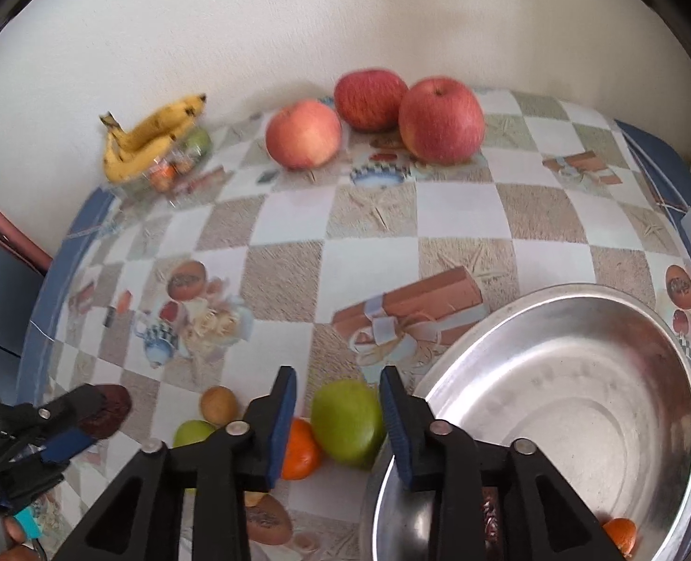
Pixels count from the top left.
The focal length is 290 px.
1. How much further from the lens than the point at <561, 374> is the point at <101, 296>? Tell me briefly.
14 cm behind.
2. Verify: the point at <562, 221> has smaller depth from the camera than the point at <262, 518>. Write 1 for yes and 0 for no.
0
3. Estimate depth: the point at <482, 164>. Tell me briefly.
Approximately 22 cm.
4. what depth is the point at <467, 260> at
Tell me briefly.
Looks like 17 cm.
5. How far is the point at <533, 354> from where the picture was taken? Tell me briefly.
14 cm.
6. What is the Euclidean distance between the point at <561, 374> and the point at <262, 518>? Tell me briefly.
21 cm or so.
